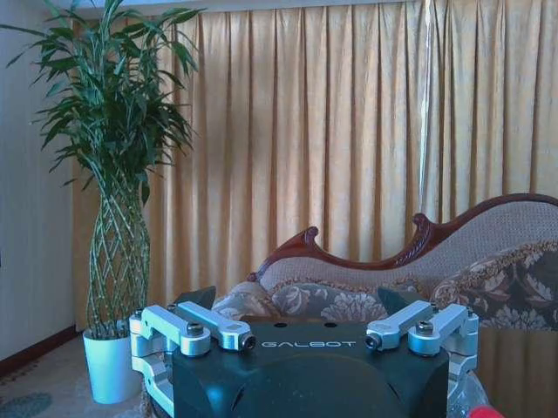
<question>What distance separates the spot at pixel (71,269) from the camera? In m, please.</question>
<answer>2.52</answer>
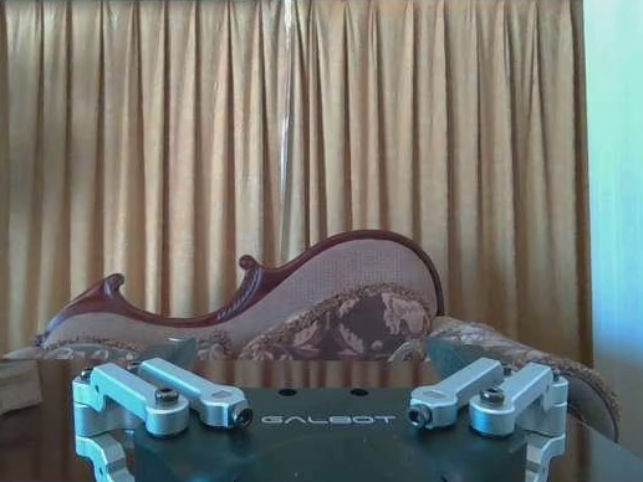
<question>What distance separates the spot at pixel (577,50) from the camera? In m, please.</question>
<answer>2.68</answer>
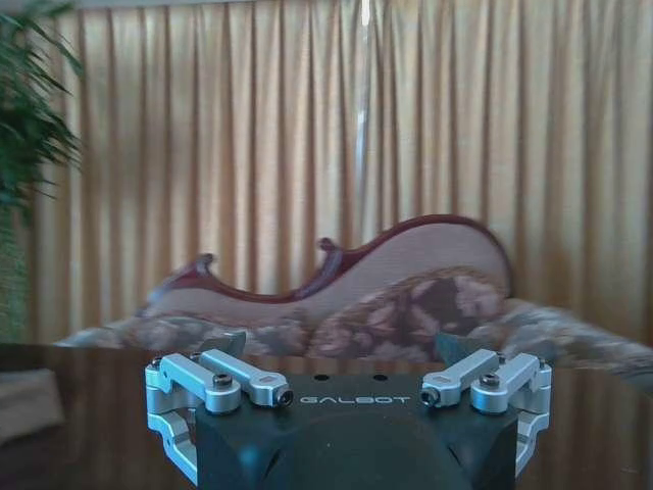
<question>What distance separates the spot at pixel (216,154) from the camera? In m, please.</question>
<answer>2.36</answer>
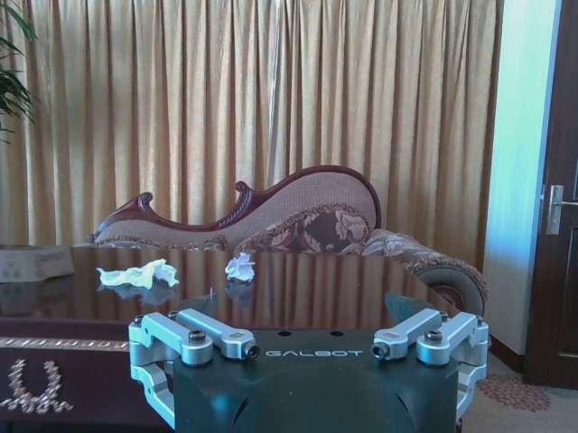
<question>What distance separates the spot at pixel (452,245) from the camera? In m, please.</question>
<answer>2.61</answer>
